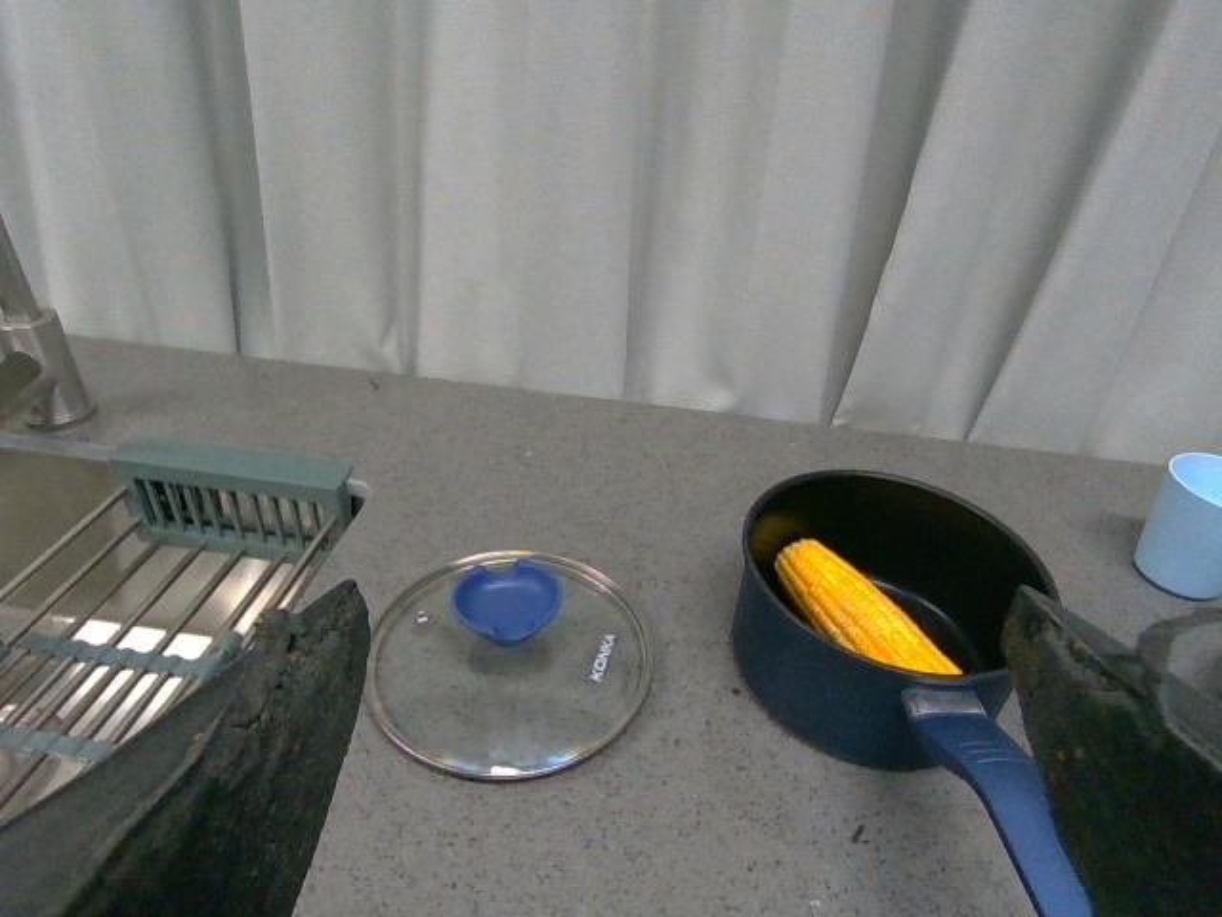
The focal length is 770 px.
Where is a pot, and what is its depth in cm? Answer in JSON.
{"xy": [936, 553], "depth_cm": 48.5}
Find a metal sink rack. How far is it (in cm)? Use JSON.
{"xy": [90, 673], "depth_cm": 50.9}
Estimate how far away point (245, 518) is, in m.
0.630
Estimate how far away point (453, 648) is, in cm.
45.8
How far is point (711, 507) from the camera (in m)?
0.597
